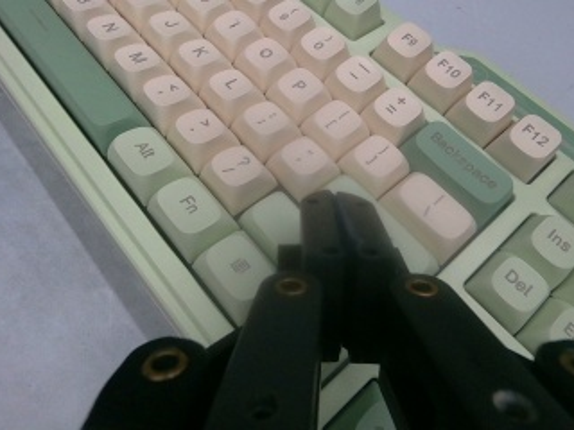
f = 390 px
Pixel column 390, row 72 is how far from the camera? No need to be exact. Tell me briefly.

6 inches or so.

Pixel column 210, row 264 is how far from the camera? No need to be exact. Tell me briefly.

4 inches or so.

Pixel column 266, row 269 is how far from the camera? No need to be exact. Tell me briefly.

4 inches or so.

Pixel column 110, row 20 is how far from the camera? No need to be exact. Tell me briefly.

6 inches or so.

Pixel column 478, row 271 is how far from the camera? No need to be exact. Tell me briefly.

5 inches or so.

